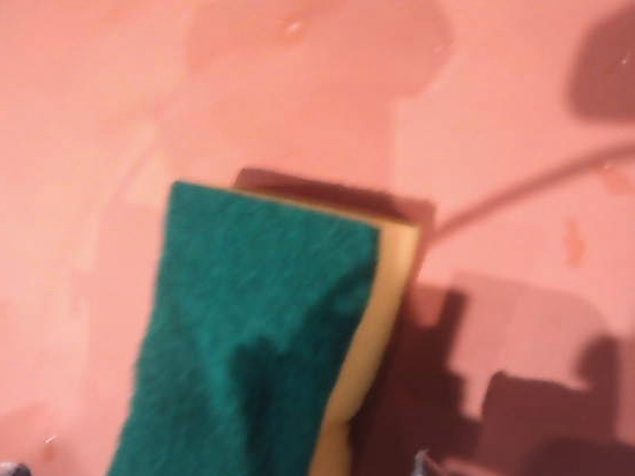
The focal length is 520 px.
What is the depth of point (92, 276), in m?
0.219
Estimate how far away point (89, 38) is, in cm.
23.1
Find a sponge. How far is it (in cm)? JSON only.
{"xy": [251, 385], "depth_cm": 14.0}
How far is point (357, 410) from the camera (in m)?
0.149
